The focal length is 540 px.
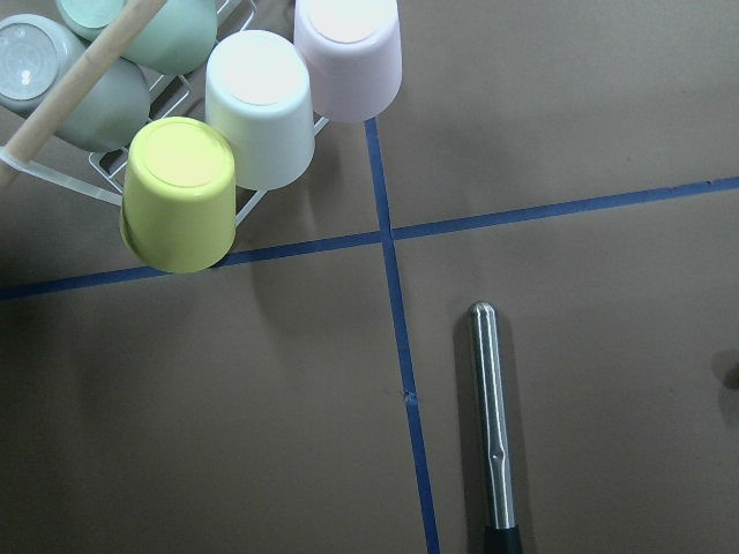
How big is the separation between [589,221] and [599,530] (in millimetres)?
247

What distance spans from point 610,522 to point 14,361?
50.4 centimetres

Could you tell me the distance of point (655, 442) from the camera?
0.43 m

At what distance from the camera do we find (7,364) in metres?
0.45

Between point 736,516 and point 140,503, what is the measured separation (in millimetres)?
477

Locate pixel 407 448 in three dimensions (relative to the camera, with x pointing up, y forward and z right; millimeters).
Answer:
(-136, 433, 30)

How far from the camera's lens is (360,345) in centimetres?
43.9

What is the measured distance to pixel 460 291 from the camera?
438 millimetres

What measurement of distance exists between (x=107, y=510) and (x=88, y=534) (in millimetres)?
26

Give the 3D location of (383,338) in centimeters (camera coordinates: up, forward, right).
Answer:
(-4.8, 43.8, 1.1)

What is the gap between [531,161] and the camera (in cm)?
44.1

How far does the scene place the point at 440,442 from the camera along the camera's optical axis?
432 millimetres

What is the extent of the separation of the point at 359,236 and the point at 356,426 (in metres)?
0.15

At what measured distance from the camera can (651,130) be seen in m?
0.44

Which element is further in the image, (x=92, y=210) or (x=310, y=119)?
(x=92, y=210)

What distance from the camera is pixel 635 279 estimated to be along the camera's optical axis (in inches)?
17.04

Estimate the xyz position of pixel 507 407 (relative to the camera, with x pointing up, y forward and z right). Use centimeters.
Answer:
(-10.3, 43.1, 11.0)

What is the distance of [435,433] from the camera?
0.43 meters

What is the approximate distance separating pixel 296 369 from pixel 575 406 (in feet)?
0.74

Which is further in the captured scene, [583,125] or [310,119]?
[583,125]

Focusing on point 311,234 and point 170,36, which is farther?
point 311,234
